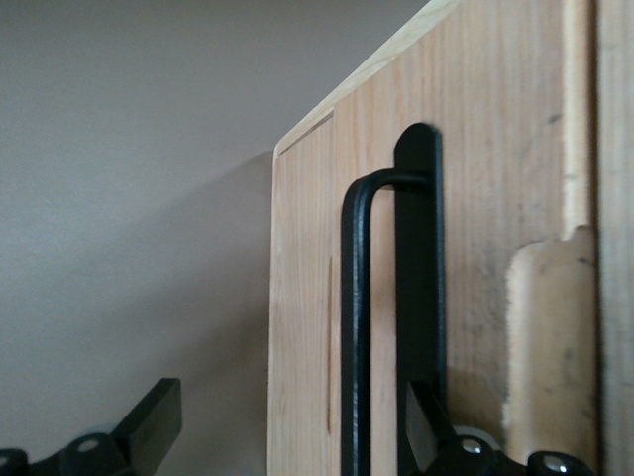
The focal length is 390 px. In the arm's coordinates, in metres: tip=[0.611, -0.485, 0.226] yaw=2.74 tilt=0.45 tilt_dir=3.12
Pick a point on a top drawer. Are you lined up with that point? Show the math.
Top drawer: at (475, 249)
Spot straight below the gripper: (211, 298)
Gap right in the picture ≈ 0.053 m
Gap up in the picture ≈ 0.050 m
Picture right, in the arm's axes = (cos(yaw), sin(yaw)) = (cos(2.74), sin(2.74)) = (-0.920, 0.391)
Picture up, in the arm's axes = (-sin(yaw), cos(yaw)) = (-0.391, -0.920)
Move = gap right × picture right + gap up × picture up = 0.053 × (-0.920, 0.391) + 0.050 × (-0.391, -0.920) = (-0.068, -0.025) m
Goal = tip + move = (0.611, -0.485) + (-0.068, -0.025) = (0.543, -0.510) m
Distance to move = √((-0.068)² + (-0.025)²) = 0.072 m
Lined up (within 0.02 m)? 0.072 ≥ 0.02, so no
